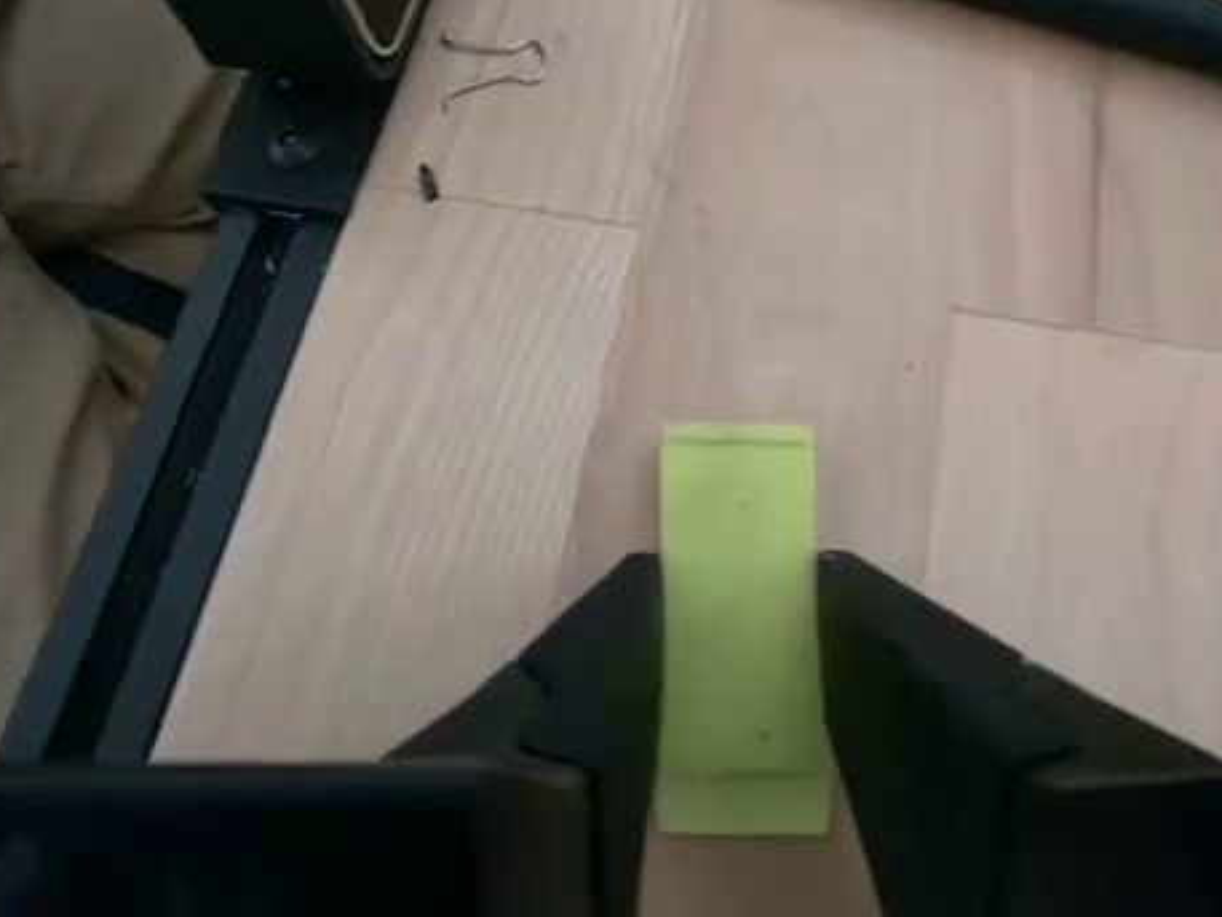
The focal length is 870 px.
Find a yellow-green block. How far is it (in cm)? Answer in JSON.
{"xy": [744, 621], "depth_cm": 10.2}
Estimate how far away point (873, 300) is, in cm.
11.9
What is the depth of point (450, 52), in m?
0.129
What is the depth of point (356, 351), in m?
0.114
